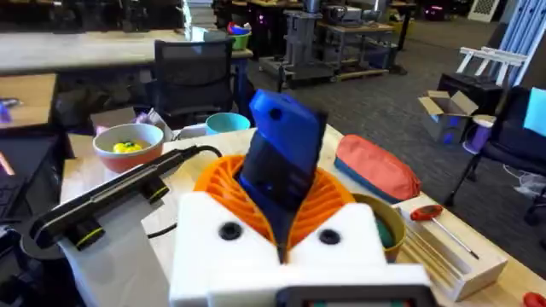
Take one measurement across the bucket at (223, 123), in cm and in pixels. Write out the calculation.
True size ≈ 14.6 cm
Opposite edges: (206, 125), (246, 118)
Size in pixels = √((246 − 206)² + (125 − 118)²) = 41 px
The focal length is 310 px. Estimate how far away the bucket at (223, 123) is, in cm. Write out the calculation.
Distance = focal length × true size ÷ size in pixels = 310 × 14.6 ÷ 41 = 110.4 cm
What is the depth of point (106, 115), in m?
1.193
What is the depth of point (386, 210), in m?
0.558
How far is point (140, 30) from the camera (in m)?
2.373
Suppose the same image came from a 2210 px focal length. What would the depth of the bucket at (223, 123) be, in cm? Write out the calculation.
Distance = focal length × true size ÷ size in pixels = 2210 × 14.6 ÷ 41 = 787.0 cm
